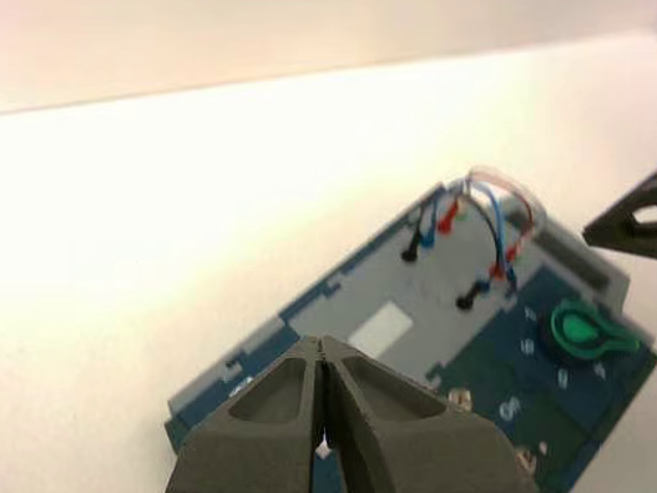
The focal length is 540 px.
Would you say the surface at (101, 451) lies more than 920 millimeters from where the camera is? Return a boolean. False
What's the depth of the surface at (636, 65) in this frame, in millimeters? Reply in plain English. Relative to the camera, the surface at (636, 65) sits at a depth of 774 millimeters.
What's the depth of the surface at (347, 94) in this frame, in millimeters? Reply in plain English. The surface at (347, 94) lies at roughly 651 millimeters from the camera.
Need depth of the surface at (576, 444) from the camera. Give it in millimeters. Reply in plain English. From the lens, the surface at (576, 444) is about 372 millimeters away.
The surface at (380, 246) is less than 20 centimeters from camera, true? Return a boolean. False
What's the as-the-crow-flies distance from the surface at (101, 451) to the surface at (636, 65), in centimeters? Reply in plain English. A straight line from the surface at (101, 451) to the surface at (636, 65) would be 80.8 centimeters long.
